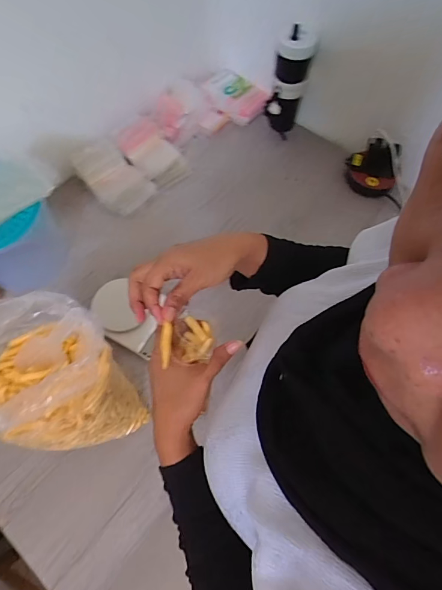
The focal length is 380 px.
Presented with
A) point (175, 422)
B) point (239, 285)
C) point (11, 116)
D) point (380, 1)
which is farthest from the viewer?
point (11, 116)

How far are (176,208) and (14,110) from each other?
42.9cm

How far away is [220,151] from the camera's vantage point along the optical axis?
100.9 centimetres

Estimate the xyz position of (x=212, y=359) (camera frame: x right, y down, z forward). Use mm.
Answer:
(-9, 71, 411)

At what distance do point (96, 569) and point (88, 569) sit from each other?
13 mm

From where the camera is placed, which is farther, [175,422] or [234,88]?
[234,88]

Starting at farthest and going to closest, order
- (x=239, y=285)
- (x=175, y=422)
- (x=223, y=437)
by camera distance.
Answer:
(x=239, y=285), (x=175, y=422), (x=223, y=437)

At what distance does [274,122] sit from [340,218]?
0.317 meters

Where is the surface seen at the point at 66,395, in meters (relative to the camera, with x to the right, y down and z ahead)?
(-0.180, 0.117, 0.440)

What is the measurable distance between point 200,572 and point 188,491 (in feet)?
0.247

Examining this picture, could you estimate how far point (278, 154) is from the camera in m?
1.010

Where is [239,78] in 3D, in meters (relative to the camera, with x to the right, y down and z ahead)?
(0.055, -0.628, 1.091)

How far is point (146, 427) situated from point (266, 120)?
0.808 m

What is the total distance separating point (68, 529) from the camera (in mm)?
632

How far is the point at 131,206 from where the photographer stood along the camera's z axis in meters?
0.897

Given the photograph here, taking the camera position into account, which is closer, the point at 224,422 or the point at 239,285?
the point at 224,422

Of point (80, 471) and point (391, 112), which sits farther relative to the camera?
point (391, 112)

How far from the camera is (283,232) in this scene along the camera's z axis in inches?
36.98

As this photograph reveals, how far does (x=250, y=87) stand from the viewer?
1083mm

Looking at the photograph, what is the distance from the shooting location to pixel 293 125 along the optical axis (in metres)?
1.024

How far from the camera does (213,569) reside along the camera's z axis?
1.194ft

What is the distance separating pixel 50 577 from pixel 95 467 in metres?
0.169

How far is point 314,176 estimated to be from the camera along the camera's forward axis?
0.984 meters
